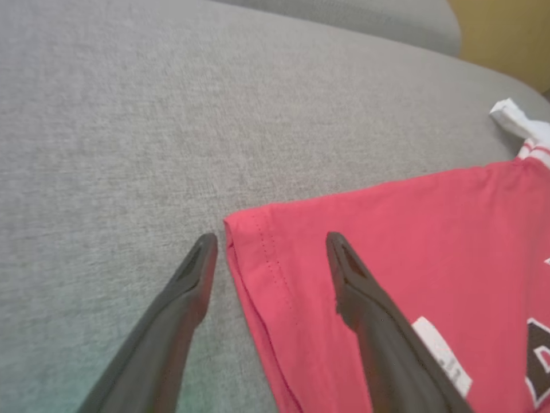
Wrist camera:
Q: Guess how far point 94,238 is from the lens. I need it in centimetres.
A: 10.4 centimetres
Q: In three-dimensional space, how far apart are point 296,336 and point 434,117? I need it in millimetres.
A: 239 millimetres
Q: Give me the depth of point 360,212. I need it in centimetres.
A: 16.3 centimetres
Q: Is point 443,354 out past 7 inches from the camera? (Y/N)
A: N
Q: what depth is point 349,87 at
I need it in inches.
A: 8.6 inches
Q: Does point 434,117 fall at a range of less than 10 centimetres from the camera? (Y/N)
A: N
